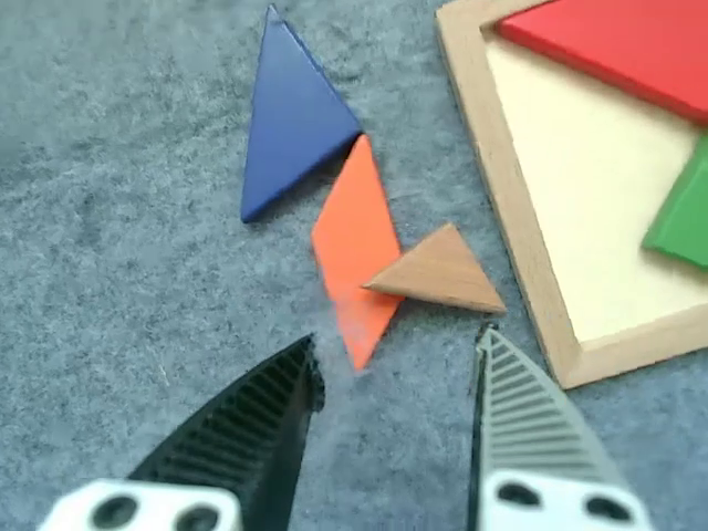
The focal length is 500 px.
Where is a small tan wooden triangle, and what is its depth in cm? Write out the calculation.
Pixel: (439, 273)
Edges: (433, 303), (448, 223)
Size in pixels = √((448 - 433)² + (303 - 223)²) = 81 px
True size ≈ 2.4 cm
Depth = focal length × true size / size in pixels = 500 × 2.4 / 81 = 14.8 cm
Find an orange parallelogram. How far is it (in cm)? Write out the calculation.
Pixel: (354, 245)
Edges: (318, 265), (398, 241)
Size in pixels = √((398 - 318)² + (265 - 241)²) = 84 px
True size ≈ 2.5 cm
Depth = focal length × true size / size in pixels = 500 × 2.5 / 84 = 14.9 cm
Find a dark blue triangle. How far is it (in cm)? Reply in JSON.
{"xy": [290, 123], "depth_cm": 14.7}
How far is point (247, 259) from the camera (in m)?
0.163
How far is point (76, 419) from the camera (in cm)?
17.9
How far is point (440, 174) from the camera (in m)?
0.153
